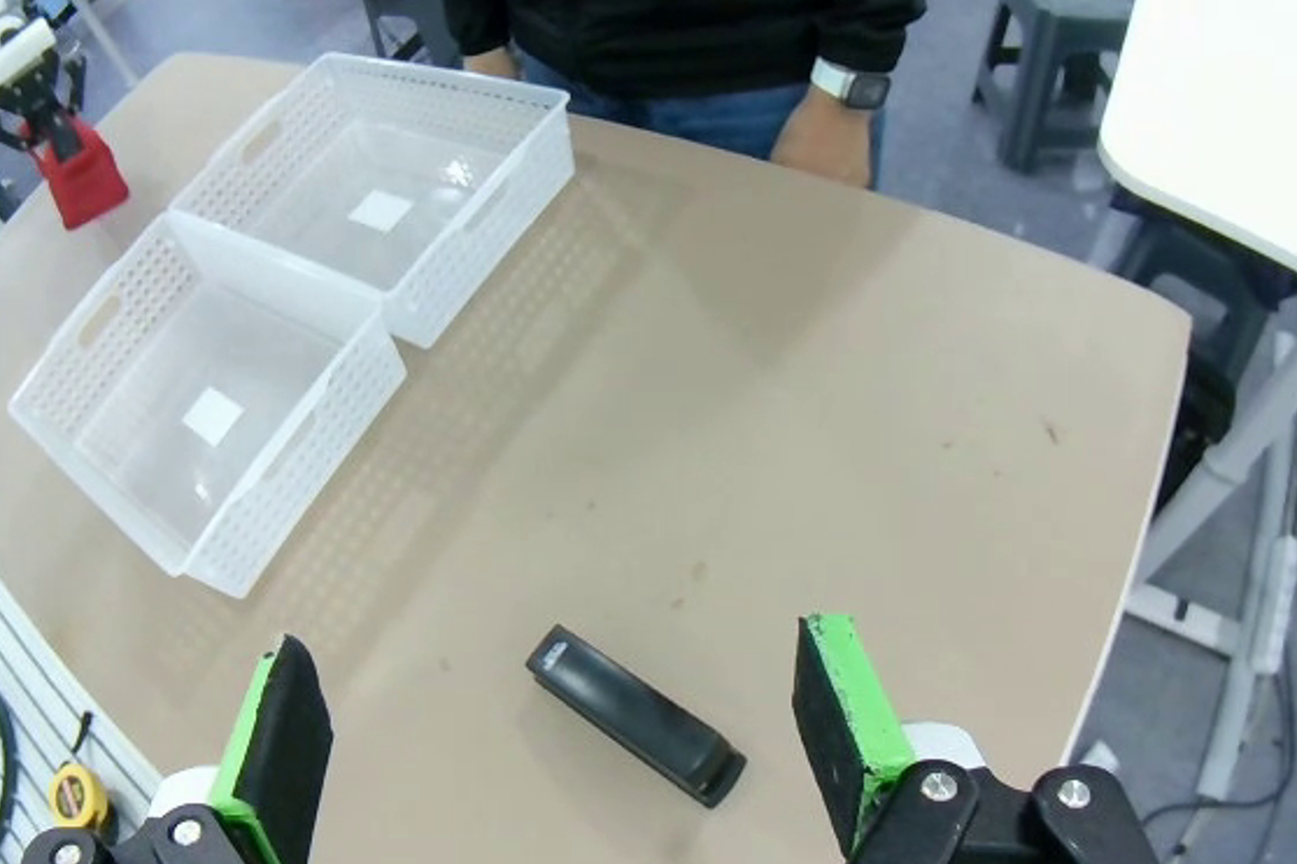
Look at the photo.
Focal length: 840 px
1. What is the depth value of the stapler? (in centimeters) Format: JSON
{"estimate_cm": 39.0}
2. Need to know how long the stapler is before moving on. (in centimeters) Format: JSON
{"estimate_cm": 11.9}
